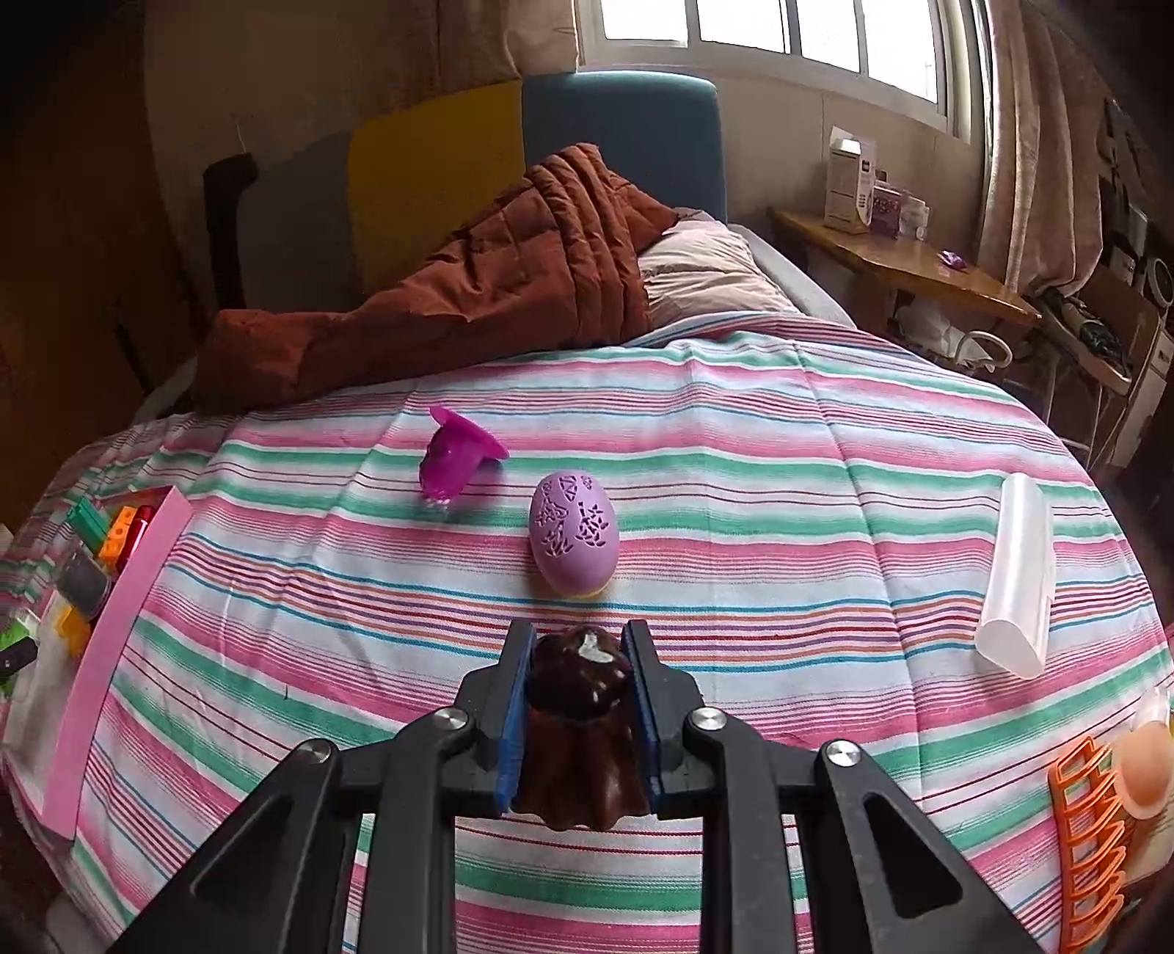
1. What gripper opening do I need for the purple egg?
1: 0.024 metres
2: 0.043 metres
2: 0.043 metres
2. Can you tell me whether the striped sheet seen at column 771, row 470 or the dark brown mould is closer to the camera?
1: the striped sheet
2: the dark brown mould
2: the dark brown mould
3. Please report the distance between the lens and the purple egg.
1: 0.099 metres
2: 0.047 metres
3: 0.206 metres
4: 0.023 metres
3: 0.206 metres
